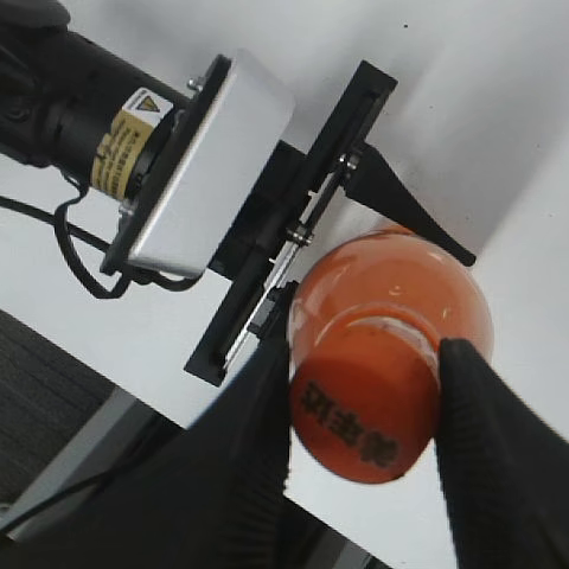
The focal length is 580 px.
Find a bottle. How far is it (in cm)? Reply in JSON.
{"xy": [376, 305], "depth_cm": 12.9}
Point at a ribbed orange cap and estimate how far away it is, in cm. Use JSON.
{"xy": [365, 385], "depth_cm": 10.3}
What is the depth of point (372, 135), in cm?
35.2
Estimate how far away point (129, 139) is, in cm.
23.1
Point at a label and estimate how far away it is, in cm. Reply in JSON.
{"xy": [121, 147], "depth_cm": 23.1}
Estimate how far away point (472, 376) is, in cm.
9.9
